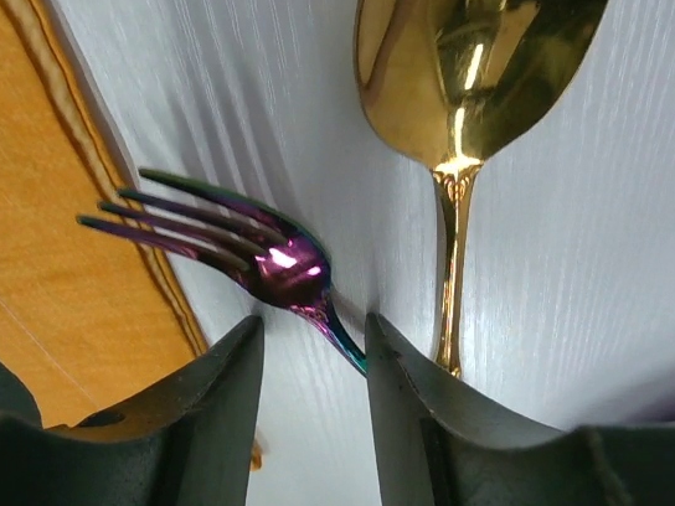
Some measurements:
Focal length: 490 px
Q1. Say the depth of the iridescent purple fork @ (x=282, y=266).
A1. The iridescent purple fork @ (x=282, y=266) sits about 12.7 centimetres away.

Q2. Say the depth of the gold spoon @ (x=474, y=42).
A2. The gold spoon @ (x=474, y=42) sits about 8.7 centimetres away.

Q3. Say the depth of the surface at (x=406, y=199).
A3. The surface at (x=406, y=199) sits about 12.0 centimetres away.

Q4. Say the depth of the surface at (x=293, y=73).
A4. The surface at (x=293, y=73) sits about 9.9 centimetres away.

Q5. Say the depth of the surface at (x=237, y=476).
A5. The surface at (x=237, y=476) sits about 10.2 centimetres away.

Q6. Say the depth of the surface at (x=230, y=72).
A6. The surface at (x=230, y=72) sits about 9.9 centimetres away.

